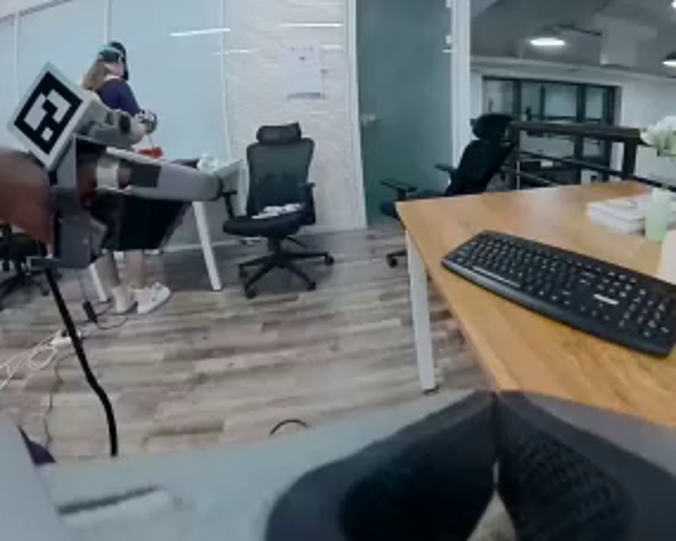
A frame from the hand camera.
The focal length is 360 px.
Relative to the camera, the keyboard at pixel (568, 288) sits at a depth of 0.5 m.
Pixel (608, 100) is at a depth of 4.9 m.
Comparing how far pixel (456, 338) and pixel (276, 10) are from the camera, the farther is pixel (276, 10).
